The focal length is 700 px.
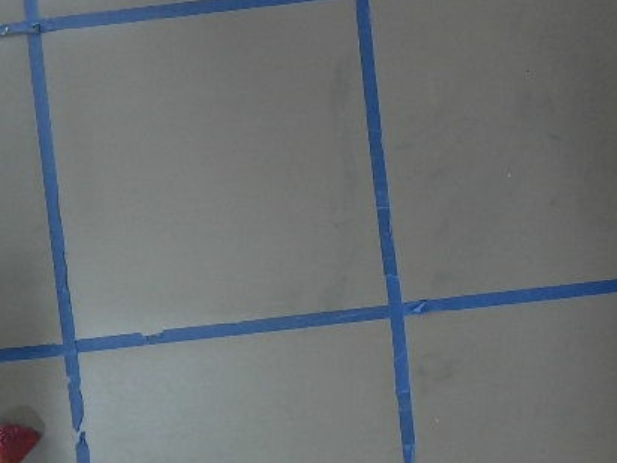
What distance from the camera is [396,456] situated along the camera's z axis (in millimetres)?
515

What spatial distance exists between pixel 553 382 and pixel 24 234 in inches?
16.02

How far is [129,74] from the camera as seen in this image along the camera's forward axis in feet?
1.683

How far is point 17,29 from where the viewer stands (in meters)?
0.514

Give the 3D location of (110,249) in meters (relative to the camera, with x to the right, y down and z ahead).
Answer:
(-0.147, 0.013, 0.515)

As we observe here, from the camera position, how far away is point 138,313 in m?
0.515

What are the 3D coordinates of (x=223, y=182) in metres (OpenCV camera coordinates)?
(-0.062, -0.036, 0.513)

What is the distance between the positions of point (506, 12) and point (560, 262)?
0.613 feet

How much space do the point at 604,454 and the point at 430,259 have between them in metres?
0.195

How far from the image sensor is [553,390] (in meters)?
0.513

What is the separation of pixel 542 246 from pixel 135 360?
0.313 metres

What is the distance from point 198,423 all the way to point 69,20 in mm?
312

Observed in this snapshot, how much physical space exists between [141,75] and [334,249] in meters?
0.190

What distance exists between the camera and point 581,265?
0.511m

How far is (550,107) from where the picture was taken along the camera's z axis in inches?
20.07

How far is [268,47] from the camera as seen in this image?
512 mm

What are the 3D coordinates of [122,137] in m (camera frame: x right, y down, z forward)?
(-0.137, -0.069, 0.514)

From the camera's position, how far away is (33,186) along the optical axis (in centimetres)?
51.5
